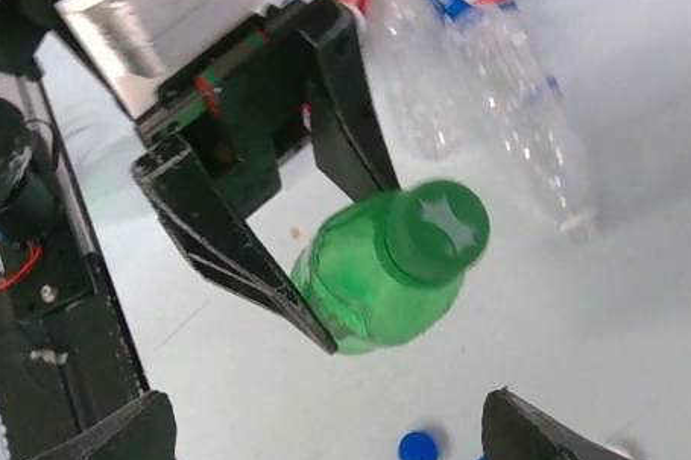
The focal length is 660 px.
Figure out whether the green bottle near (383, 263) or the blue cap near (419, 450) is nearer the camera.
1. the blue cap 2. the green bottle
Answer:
2
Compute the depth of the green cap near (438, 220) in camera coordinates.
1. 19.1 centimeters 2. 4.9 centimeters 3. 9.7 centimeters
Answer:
1
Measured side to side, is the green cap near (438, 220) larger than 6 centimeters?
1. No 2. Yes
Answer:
1
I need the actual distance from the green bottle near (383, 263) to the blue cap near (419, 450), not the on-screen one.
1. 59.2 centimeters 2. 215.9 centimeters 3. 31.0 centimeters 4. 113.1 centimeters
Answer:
3
